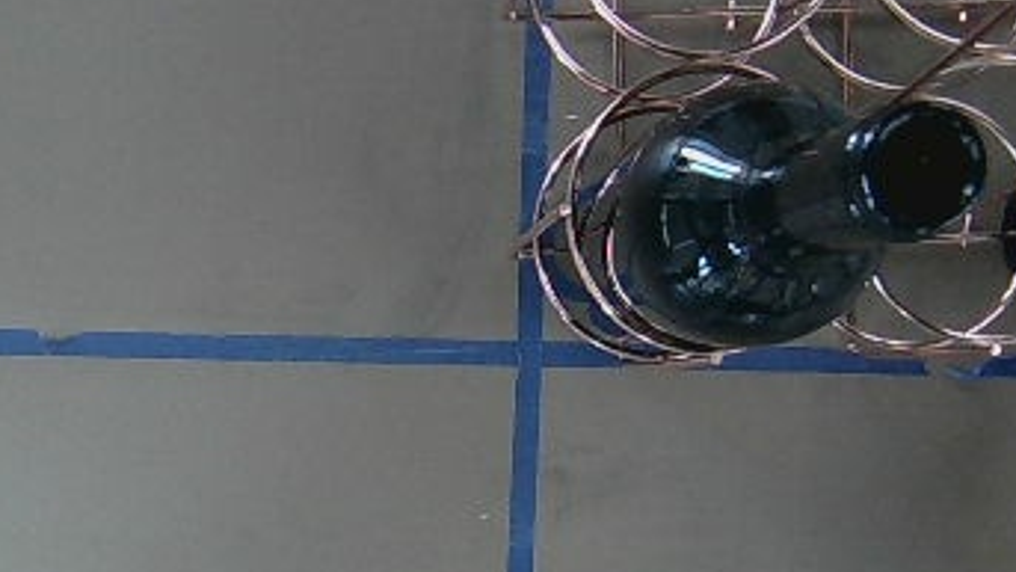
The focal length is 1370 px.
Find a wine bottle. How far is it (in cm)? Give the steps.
Location: (742, 229)
Endpoints: (701, 98), (861, 288)
Apparent span = √((861 − 701)² + (288 − 98)²) = 248 px
True span ≈ 6.7 cm
Depth = focal length × true span ÷ apparent span = 1370 × 6.7 ÷ 248 = 37.0 cm
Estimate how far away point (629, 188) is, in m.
0.374
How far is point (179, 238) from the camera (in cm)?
52.6
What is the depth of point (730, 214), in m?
0.347
